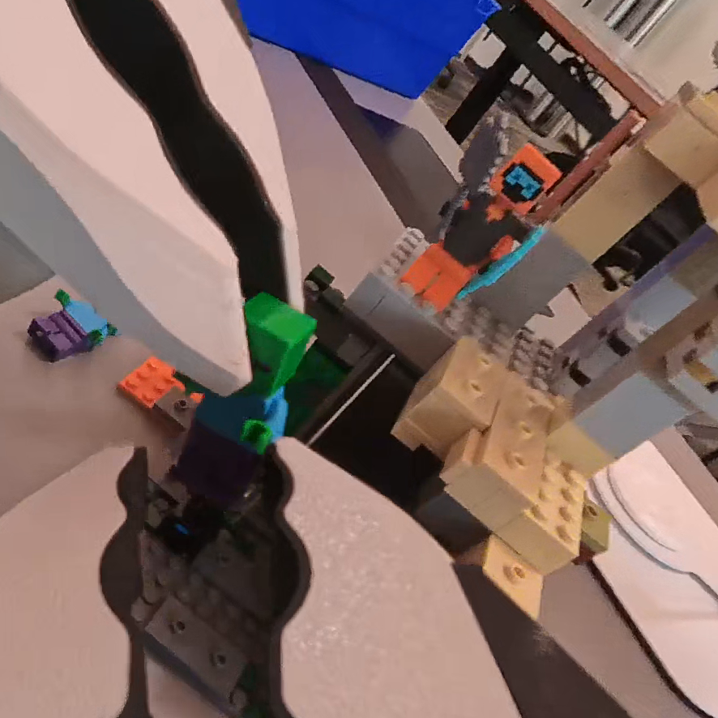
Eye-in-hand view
Operator: Between point x=30, y=465 and point x=584, y=199, what's the distance? [m] No need to be exact.
Robot: 0.18 metres.
Operator: Please report the distance between the lens and point x=268, y=580. [m] No need to be exact.
Robot: 0.22 metres.
Operator: Depth of point x=584, y=199 from the viewer? [m] No need to be exact.
Robot: 0.21 metres.
